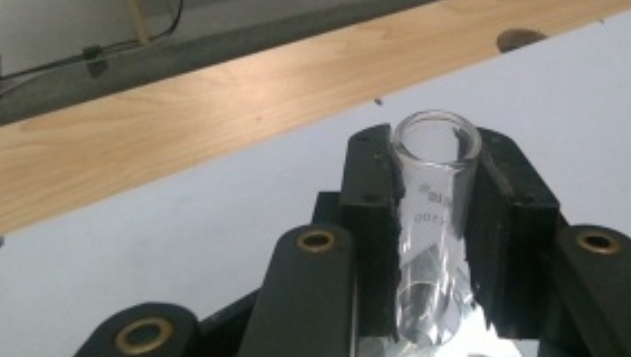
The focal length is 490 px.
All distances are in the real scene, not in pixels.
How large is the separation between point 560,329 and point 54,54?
163.9 cm

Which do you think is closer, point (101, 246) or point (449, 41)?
point (101, 246)

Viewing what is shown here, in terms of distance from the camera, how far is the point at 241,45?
1.46 meters

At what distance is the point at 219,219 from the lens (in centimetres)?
23.8

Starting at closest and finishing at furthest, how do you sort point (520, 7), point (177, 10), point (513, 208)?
point (513, 208) < point (520, 7) < point (177, 10)

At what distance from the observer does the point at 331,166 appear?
0.840 ft

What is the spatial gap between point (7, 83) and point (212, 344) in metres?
1.56

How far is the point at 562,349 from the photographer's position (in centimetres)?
7.1

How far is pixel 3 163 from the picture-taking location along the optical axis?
293 mm

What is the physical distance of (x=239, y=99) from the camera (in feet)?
1.05

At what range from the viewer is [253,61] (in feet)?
1.13

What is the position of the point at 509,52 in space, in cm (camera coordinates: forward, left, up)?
(34.7, -14.7, 9.5)

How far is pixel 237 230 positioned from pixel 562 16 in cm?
32.3

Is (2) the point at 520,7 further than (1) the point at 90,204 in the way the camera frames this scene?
Yes

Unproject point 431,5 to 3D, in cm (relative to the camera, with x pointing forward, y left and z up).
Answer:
(39.1, -9.7, 14.5)

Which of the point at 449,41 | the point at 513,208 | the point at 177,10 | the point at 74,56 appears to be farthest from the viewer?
the point at 177,10

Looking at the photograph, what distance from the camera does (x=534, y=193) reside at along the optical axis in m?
0.08

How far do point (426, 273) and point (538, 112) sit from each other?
0.723ft

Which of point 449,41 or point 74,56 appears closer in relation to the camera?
point 449,41

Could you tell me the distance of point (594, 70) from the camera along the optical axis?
0.30m

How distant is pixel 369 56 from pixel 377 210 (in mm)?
285

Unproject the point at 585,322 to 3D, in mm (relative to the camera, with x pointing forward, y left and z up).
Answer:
(60, -36, -19)

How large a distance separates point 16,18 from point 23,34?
9.7 centimetres
